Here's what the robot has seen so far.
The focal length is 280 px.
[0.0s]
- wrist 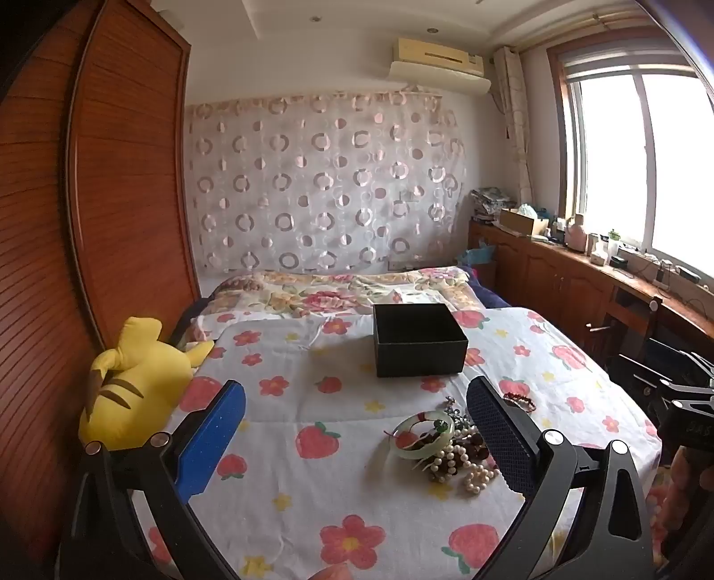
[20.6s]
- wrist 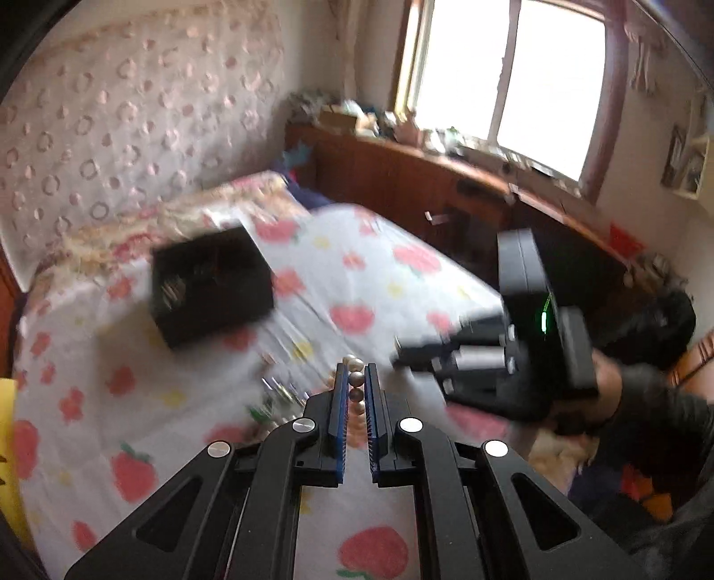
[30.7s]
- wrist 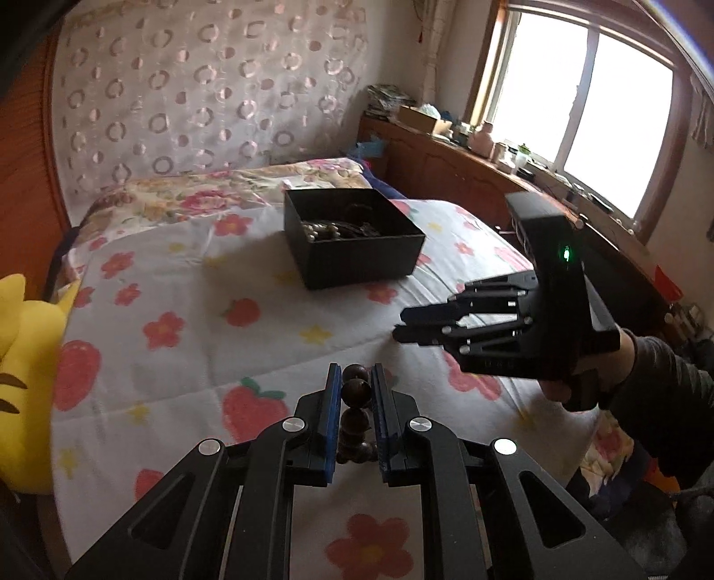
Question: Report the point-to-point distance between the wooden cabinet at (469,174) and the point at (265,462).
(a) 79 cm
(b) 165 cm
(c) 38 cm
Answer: b

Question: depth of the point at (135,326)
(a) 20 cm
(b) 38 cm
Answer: a

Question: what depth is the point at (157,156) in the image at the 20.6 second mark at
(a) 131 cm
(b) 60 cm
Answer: a

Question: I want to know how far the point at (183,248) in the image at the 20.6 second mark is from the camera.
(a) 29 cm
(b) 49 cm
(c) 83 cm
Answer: a

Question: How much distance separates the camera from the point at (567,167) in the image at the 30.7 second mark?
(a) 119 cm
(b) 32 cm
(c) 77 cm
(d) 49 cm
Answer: a

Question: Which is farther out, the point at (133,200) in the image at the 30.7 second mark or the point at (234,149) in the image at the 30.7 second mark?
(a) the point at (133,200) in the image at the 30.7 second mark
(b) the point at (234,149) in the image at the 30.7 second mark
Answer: b

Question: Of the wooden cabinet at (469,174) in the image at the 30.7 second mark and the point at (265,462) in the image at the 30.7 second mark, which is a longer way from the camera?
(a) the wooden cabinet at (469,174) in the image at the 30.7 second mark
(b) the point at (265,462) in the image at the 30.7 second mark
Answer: a

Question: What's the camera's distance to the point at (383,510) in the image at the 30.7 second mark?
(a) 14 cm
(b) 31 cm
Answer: a

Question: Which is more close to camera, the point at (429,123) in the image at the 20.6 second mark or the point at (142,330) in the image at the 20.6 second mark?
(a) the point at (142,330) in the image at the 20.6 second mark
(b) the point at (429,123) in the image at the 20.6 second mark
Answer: a

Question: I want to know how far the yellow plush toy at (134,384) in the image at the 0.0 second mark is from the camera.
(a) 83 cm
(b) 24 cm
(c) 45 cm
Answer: c

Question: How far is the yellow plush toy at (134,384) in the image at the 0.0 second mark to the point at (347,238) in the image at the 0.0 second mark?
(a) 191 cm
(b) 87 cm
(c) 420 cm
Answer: a

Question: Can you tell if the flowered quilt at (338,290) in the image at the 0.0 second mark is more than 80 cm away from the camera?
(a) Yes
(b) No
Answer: a

